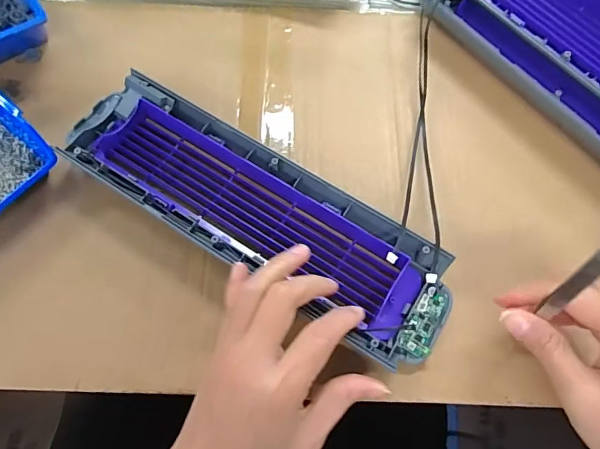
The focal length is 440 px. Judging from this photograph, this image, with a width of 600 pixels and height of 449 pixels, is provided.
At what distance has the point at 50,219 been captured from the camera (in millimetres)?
306

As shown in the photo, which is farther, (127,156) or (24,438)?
(24,438)

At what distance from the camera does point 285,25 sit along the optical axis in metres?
0.391

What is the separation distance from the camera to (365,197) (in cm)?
33.0

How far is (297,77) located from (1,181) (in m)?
0.236

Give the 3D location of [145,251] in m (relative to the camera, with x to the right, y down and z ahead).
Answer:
(-0.107, 0.019, 0.299)

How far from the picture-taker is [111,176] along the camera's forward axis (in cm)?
30.1

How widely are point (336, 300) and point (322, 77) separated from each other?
200 mm

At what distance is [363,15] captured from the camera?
403 millimetres

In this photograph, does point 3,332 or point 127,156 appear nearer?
point 3,332

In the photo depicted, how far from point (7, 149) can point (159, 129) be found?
0.344 ft

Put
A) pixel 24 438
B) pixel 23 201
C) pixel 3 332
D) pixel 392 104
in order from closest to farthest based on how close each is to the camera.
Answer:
pixel 3 332 → pixel 23 201 → pixel 392 104 → pixel 24 438

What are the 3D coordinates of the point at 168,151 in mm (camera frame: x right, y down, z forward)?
(-98, -54, 322)

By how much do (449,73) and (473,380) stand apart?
243mm

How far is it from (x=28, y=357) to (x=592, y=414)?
317 millimetres

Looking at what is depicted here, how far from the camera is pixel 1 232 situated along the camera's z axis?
29.6 cm

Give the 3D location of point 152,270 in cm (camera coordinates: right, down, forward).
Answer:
(-10.1, 3.1, 29.6)

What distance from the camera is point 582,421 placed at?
0.720 ft

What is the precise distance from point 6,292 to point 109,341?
0.075 meters

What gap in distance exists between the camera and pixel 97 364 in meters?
0.273

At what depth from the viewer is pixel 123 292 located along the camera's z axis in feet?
0.944

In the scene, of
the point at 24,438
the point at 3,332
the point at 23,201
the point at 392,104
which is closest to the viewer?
the point at 3,332

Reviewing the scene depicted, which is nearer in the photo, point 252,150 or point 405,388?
point 405,388
